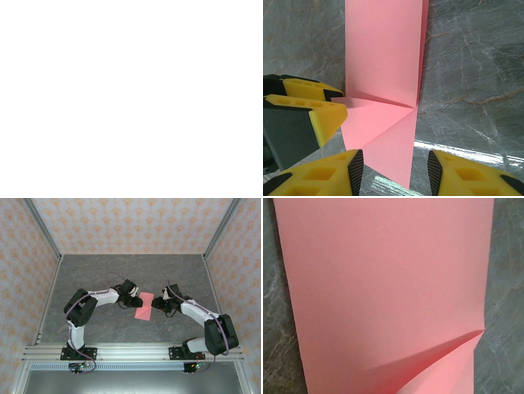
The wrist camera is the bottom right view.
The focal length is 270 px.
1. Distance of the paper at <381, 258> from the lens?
Approx. 10.2 cm
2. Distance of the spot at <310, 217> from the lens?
Approx. 8.5 cm
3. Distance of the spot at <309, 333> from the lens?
Approx. 8.9 cm
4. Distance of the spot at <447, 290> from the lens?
Approx. 12.8 cm
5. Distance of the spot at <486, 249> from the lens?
Approx. 14.5 cm
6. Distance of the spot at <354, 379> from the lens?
Approx. 10.0 cm
